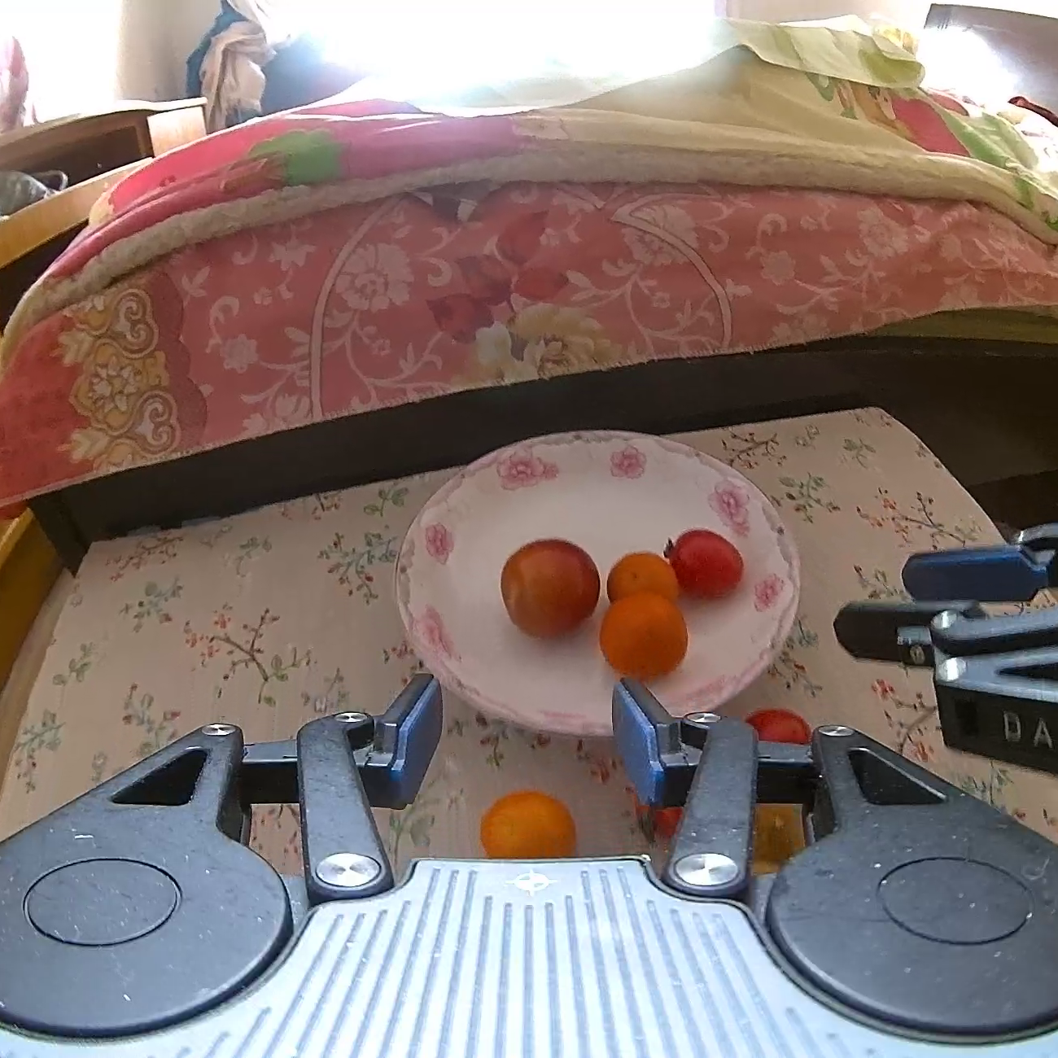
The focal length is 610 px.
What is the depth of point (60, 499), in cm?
32.1
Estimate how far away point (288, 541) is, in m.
0.335
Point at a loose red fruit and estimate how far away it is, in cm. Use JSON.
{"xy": [777, 725], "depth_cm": 21.1}
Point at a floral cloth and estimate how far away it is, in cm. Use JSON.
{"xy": [207, 619], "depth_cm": 29.5}
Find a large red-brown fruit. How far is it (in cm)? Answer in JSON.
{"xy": [551, 587], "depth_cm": 25.1}
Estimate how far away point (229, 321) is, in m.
0.302
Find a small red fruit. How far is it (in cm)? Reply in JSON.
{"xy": [708, 562], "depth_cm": 26.3}
